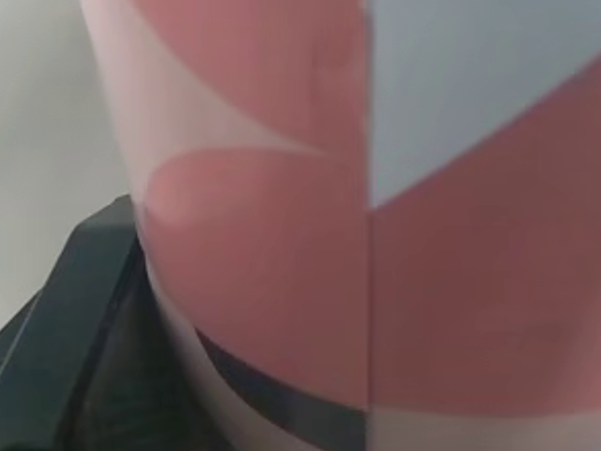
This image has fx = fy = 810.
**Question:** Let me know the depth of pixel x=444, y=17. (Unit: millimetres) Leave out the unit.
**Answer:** 46

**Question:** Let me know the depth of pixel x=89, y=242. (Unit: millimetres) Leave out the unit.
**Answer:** 73

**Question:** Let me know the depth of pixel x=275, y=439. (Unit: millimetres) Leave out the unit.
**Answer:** 64

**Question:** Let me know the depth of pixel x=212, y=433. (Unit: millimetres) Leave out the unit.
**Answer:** 72

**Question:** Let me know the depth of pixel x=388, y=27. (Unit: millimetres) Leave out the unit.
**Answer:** 47

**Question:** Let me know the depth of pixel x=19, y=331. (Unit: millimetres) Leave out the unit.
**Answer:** 67

